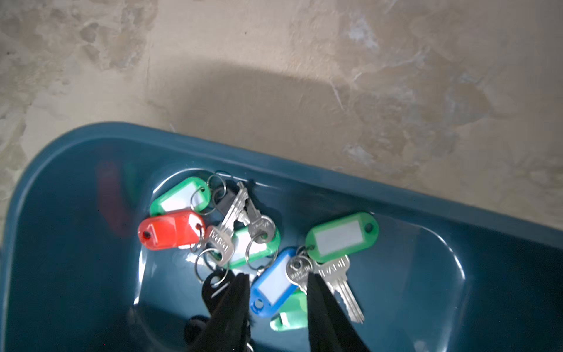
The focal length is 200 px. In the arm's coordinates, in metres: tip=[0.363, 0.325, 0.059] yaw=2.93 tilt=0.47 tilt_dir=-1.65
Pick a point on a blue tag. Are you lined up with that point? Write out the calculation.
Blue tag: pixel (271, 289)
Going straight down, the gripper lands at: (283, 254)
Gap right in the image ≈ -0.008 m
Gap up in the image ≈ -0.022 m
Image right, in the arm's axes = (cos(yaw), sin(yaw)) = (cos(2.93), sin(2.93)) = (-0.978, 0.210)
Image up, in the arm's axes = (-sin(yaw), cos(yaw)) = (-0.210, -0.978)
Move = gap right * image right + gap up * image up = -0.008 * (-0.978, 0.210) + (-0.022) * (-0.210, -0.978) = (0.012, 0.020) m
Target = tip + move = (0.363, 0.325) + (0.012, 0.020) = (0.375, 0.345) m
Length of the move = sqrt(0.012^2 + 0.020^2) = 0.023 m
Lined up (within 0.02 m)? 0.023 >= 0.02, so no
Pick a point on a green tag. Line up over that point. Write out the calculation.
Green tag: pixel (342, 236)
Going straight down, the gripper lands at: (283, 254)
Gap right in the image ≈ 0.039 m
Gap up in the image ≈ 0.014 m
Image right, in the arm's axes = (cos(yaw), sin(yaw)) = (cos(2.93), sin(2.93)) = (-0.978, 0.210)
Image up, in the arm's axes = (-sin(yaw), cos(yaw)) = (-0.210, -0.978)
Move = gap right * image right + gap up * image up = 0.039 * (-0.978, 0.210) + 0.014 * (-0.210, -0.978) = (-0.041, -0.006) m
Target = tip + move = (0.363, 0.325) + (-0.041, -0.006) = (0.322, 0.319) m
Length of the move = sqrt((-0.041)^2 + (-0.006)^2) = 0.041 m
Lined up before moving (within 0.02 m)? 0.041 >= 0.02, so no
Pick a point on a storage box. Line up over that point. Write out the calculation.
Storage box: pixel (212, 147)
Going straight down, the gripper lands at: (283, 254)
Gap right in the image ≈ -0.022 m
Gap up in the image ≈ 0.060 m
Image right, in the arm's axes = (cos(yaw), sin(yaw)) = (cos(2.93), sin(2.93)) = (-0.978, 0.210)
Image up, in the arm's axes = (-sin(yaw), cos(yaw)) = (-0.210, -0.978)
Move = gap right * image right + gap up * image up = -0.022 * (-0.978, 0.210) + 0.060 * (-0.210, -0.978) = (0.009, -0.063) m
Target = tip + move = (0.363, 0.325) + (0.009, -0.063) = (0.372, 0.262) m
Length of the move = sqrt(0.009^2 + (-0.063)^2) = 0.064 m
Lined up before moving (within 0.02 m)? 0.064 >= 0.02, so no
